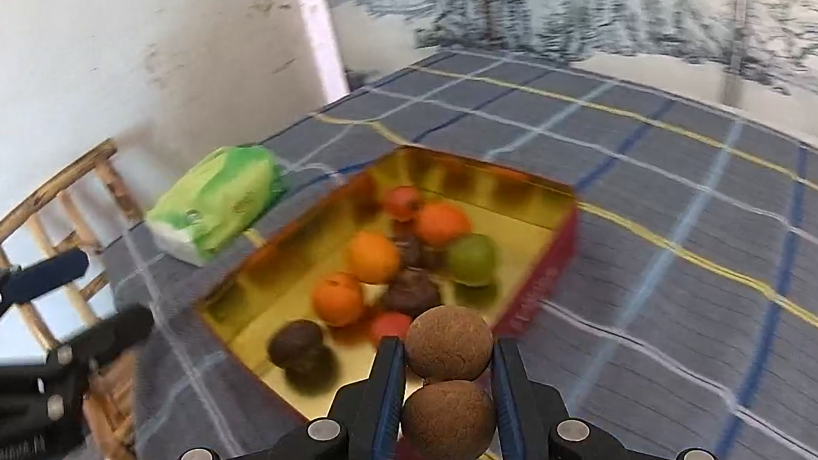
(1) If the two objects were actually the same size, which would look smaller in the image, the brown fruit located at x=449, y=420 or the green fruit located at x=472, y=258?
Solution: the green fruit
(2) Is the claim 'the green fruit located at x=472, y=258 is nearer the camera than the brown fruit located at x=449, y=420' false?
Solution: yes
